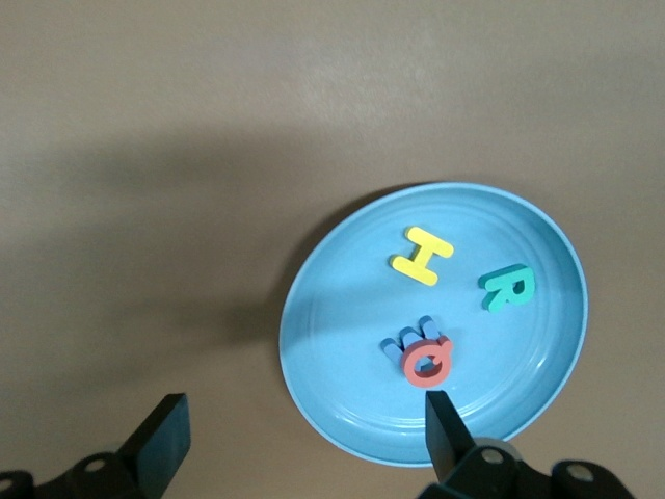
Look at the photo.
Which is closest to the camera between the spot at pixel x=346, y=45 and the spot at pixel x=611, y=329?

the spot at pixel x=346, y=45

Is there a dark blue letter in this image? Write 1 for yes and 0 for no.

1

